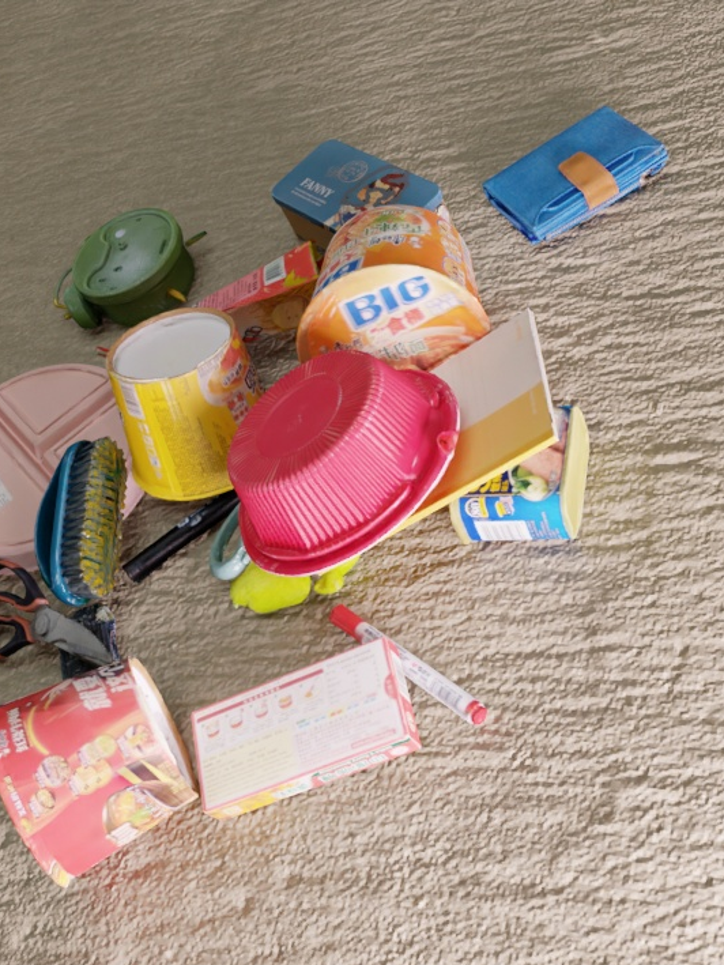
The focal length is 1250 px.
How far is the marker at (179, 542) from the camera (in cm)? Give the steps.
Edges: (126, 576), (236, 495)
Actual size across the view ≈ 11.1 cm
Size in the image = √((236 - 126)² + (576 - 495)²) = 137 px
Distance = focal length · actual size / size in the image = 1250 · 11.1 / 137 = 101.3 cm
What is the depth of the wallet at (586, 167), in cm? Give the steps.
Edges: (507, 219), (645, 131)
Actual size across the view ≈ 14.1 cm
Size in the image = √((645 - 507)² + (219 - 131)²) = 164 px
Distance = focal length · actual size / size in the image = 1250 · 14.1 / 164 = 107.5 cm
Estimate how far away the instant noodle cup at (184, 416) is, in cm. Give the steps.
Edges: (186, 307), (186, 501)
Actual size across the view ≈ 15.9 cm
Size in the image = 501 - 307 = 194 px
Distance = focal length · actual size / size in the image = 1250 · 15.9 / 194 = 102.4 cm
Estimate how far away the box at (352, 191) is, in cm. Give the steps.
Edges: (297, 236), (439, 186)
Actual size across the view ≈ 13.7 cm
Size in the image = √((439 - 297)² + (236 - 186)²) = 151 px
Distance = focal length · actual size / size in the image = 1250 · 13.7 / 151 = 113.4 cm
